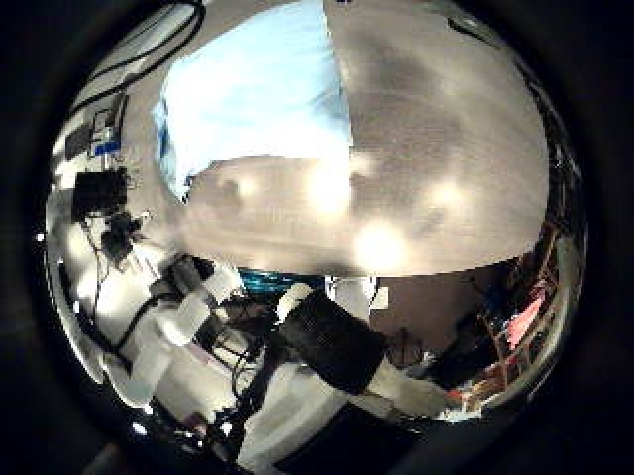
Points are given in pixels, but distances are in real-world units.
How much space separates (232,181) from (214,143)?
0.091 m

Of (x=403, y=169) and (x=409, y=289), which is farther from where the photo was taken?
(x=409, y=289)

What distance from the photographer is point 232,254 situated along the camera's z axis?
1.167ft

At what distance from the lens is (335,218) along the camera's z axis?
0.821 feet

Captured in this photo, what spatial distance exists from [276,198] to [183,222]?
351mm

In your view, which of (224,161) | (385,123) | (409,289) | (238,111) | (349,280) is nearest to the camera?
(385,123)

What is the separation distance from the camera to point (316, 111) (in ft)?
0.612

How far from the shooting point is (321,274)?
12.05 inches

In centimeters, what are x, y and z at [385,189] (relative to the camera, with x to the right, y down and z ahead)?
(11.3, -6.9, 21.0)

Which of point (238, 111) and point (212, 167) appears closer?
point (238, 111)

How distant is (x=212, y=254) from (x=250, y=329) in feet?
0.939

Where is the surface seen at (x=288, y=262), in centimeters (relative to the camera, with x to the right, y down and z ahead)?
(-5.1, 6.2, 31.6)

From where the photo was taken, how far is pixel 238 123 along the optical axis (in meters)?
0.216

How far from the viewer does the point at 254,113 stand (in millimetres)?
205

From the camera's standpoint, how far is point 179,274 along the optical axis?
1.214 metres

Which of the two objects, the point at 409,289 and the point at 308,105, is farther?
the point at 409,289

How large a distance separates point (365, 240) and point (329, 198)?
0.095 metres

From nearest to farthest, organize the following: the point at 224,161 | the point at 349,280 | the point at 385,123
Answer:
the point at 385,123 < the point at 224,161 < the point at 349,280

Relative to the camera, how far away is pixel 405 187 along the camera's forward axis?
20.0 centimetres

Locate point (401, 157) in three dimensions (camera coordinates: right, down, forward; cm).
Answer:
(13.2, -11.3, 18.4)

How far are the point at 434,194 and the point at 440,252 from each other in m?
0.110

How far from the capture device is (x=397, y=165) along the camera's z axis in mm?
191

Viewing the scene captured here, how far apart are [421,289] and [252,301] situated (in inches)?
54.27
